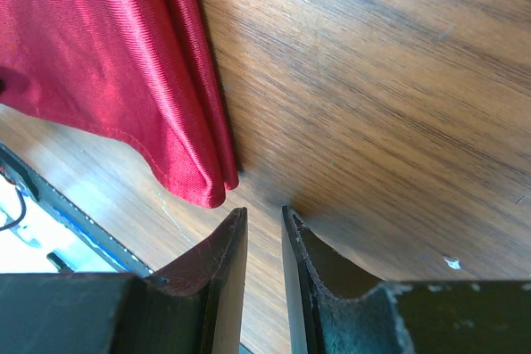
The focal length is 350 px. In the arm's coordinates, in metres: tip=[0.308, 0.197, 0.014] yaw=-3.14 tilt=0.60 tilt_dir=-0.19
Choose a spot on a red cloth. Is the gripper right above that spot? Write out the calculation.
Red cloth: at (92, 37)
Going straight down, the gripper lands at: (272, 204)
Offset right in the picture ≈ -0.083 m
Offset up in the picture ≈ 0.057 m
Picture right, in the arm's axes = (cos(yaw), sin(yaw)) = (cos(-3.14), sin(-3.14)) = (-1.000, -0.002)
Picture up, in the arm's axes = (-sin(yaw), cos(yaw)) = (0.002, -1.000)
Move = offset right * picture right + offset up * picture up = -0.083 * (-1.000, -0.002) + 0.057 * (0.002, -1.000) = (0.083, -0.057) m
Goal = tip + move = (0.308, 0.197) + (0.083, -0.057) = (0.391, 0.140) m
Distance to move = sqrt(0.083^2 + (-0.057)^2) = 0.101 m
Lined up (within 0.02 m)? 0.101 >= 0.02, so no
